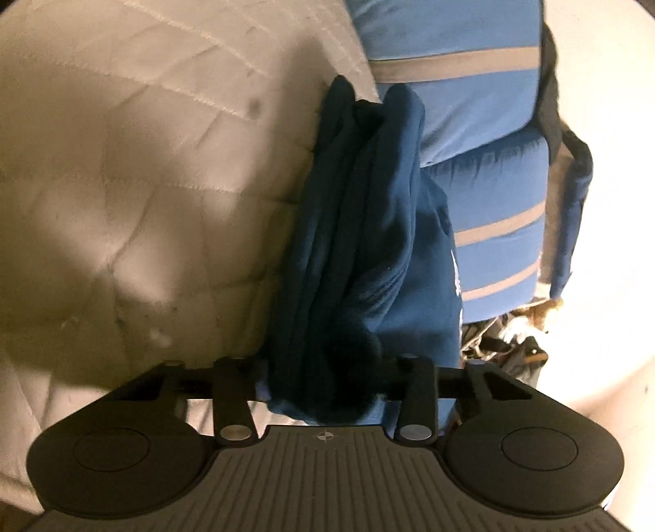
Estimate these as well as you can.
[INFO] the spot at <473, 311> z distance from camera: 76 cm.
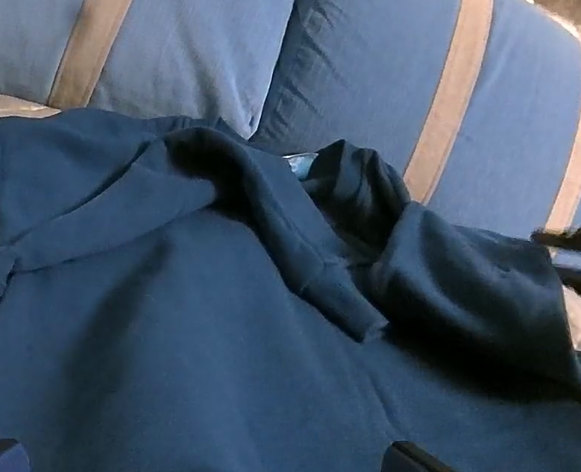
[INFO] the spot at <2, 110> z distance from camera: 45 cm.
